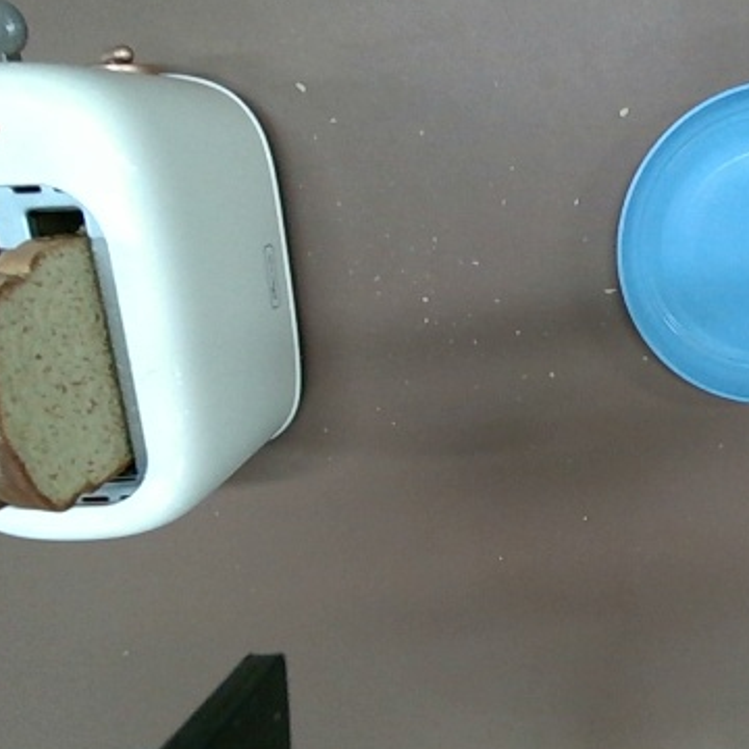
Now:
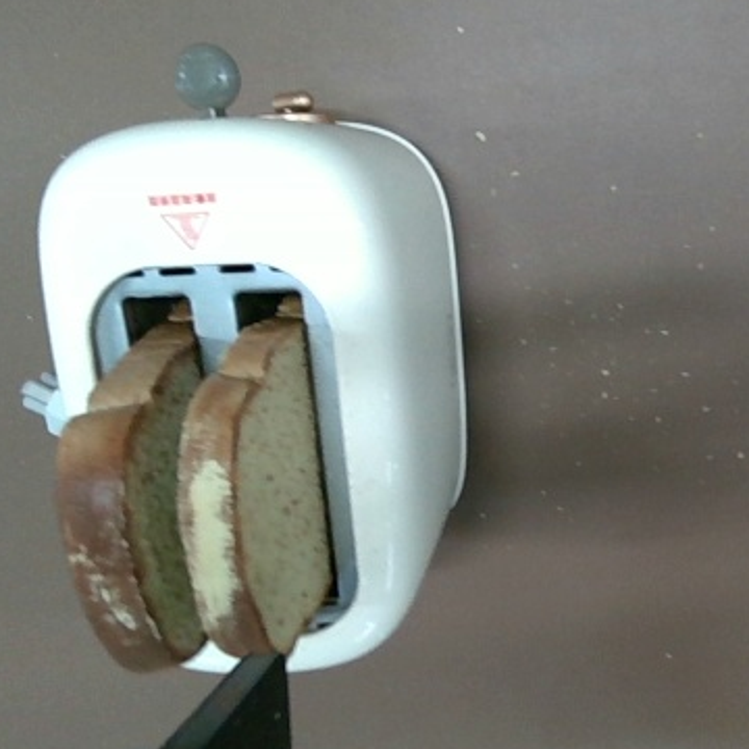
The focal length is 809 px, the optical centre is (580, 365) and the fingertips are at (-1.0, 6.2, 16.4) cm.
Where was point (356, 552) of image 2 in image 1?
[144, 432]
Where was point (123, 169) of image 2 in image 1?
out of view
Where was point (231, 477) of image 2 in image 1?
out of view
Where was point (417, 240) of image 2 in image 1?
[212, 173]
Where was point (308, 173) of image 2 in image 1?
[81, 109]
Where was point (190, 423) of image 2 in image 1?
out of view
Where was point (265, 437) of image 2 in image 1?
[31, 323]
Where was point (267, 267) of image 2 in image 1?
[50, 188]
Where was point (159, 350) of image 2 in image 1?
out of view
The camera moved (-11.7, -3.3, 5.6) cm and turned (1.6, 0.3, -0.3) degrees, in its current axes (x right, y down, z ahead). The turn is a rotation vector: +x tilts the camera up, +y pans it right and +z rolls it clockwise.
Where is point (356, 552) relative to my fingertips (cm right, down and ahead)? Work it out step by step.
In image 1: (144, 432)
Lens distortion: small
Without the rotation = (144, 432) rotated by (-1.6, -0.3, 0.3) degrees = (137, 453)
Parallax in x = 137 − 356 = -219 px
Pixels from centre = 137 − 580 = -443 px
Depth = (focal length × move right − pixels from centre × move ahead) ÷ parallax = (809 × (-11.7) − (-443) × 5.6) ÷ (-219) = (-9465.3 − (-2480.8)) ÷ (-219) = -6984.5 ÷ (-219) = 31.9 cm
Right of the camera = (x − centre x) × depth ÷ focal length = (356 − 580) × 31.9 ÷ 809 = -8.8 cm
Down from the camera = (y − centre y) × depth ÷ focal length = (552 − 365) × 31.9 ÷ 809 = 7.4 cm
Offset = (right, down, depth) − fingertips = (-8.8, 7.4, 31.9) − (-1.0, 6.2, 16.4) = (-7.8, 1.2, 15.5) cm
Would closing now pinch that exact spot? no
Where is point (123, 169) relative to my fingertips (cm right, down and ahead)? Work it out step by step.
In image 1: out of view, so can't triangulate
Depth by eye ≈ 27.9 cm
Right of the camera = (x − centre x) × depth ÷ focal length = (123 − 580) × 27.9 ÷ 809 = -15.8 cm
Down from the camera = (y − centre y) × depth ÷ focal length = (169 − 365) × 27.9 ÷ 809 = -6.8 cm
Offset = (right, down, depth) − fingertips = (-15.8, -6.8, 27.9) − (-1.0, 6.2, 16.4) = (-14.8, -13.0, 11.5) cm
Would closing now pinch that exact spot? no
